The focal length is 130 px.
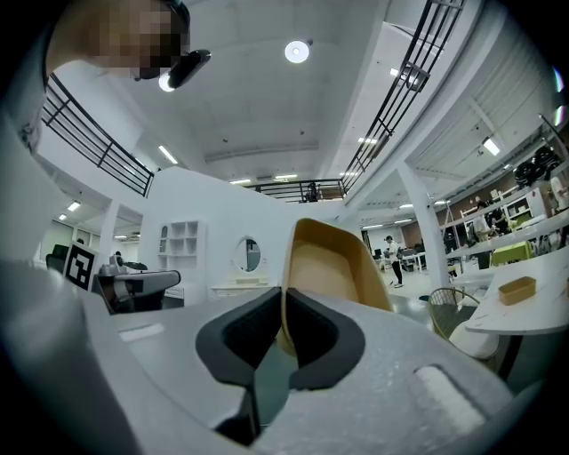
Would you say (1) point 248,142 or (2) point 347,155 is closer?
(1) point 248,142

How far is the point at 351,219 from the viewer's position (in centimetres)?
500.0

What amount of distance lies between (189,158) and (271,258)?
570.4 cm

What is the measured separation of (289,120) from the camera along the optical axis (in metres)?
4.255

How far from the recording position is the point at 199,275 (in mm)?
1973

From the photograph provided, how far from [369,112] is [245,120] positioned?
459.7 cm

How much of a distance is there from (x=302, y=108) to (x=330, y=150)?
185.4 cm

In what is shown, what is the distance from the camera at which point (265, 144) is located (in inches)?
206.45

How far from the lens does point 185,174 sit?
2.700 metres

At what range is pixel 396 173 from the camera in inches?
79.45

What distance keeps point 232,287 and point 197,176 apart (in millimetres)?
2518

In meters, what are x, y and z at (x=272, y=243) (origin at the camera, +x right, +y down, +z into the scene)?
(-0.200, 0.360, 2.270)

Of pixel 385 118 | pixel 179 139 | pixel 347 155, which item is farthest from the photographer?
pixel 347 155

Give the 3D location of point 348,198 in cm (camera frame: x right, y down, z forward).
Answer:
(187.3, -71.3, 369.6)

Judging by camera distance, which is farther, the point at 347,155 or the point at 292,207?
the point at 347,155

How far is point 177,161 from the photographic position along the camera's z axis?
4376 mm

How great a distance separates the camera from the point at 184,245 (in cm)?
205.2
